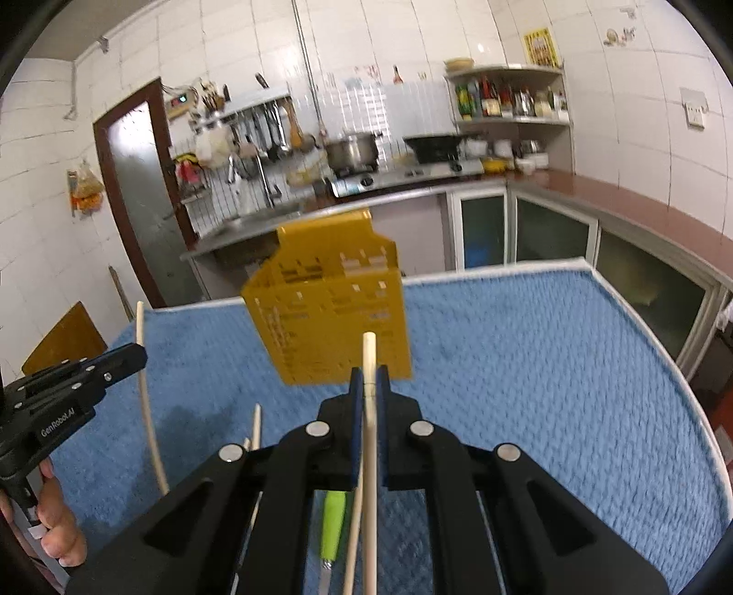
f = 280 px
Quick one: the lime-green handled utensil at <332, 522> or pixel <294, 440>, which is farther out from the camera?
the lime-green handled utensil at <332, 522>
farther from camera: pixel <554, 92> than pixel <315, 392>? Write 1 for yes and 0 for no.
1
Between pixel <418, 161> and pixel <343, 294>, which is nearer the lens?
pixel <343, 294>
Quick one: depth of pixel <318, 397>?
11.6in
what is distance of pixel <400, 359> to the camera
11.2in
